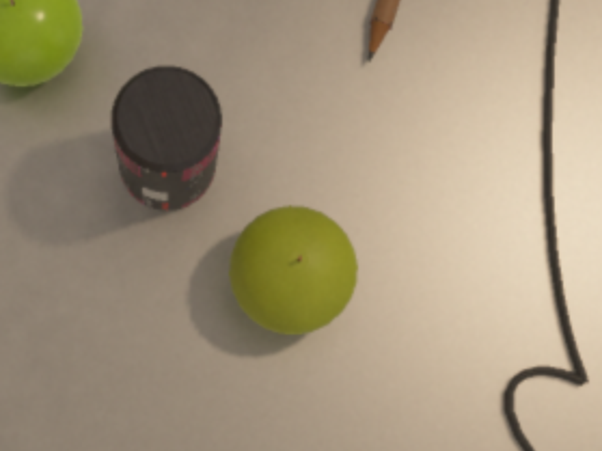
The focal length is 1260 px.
Operator: Camera-to-point at x=130, y=130 range in cm? Roughly is fine. Leave out the unit.
Robot: 74
Operator: How far from the point at x=244, y=128 is the point at x=91, y=182 in cm? Roughly is fine. Leave out the unit.
Robot: 11
Operator: Does the point at x=24, y=31 sit beyond the 40 cm mark from the camera?
Robot: Yes.
Operator: Camera distance of the point at x=553, y=413 in cm? Roughly is fine. Leave out the unit.
Robot: 85
Operator: How far from the camera would you say the point at x=91, y=182 is in cm? Roughly is fine. Leave out the unit.
Robot: 85
Operator: So how far away from us is the point at x=203, y=152 in this picture in cm? Roughly is fine. Leave out the unit.
Robot: 74
